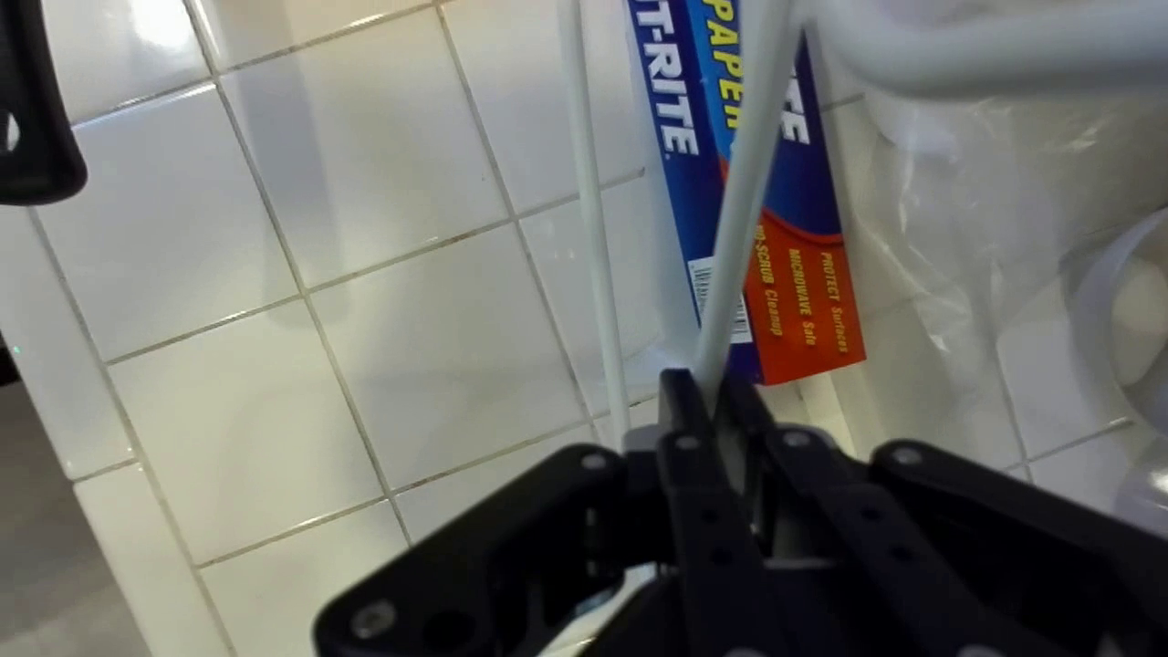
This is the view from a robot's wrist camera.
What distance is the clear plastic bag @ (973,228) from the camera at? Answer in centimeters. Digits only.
35.7
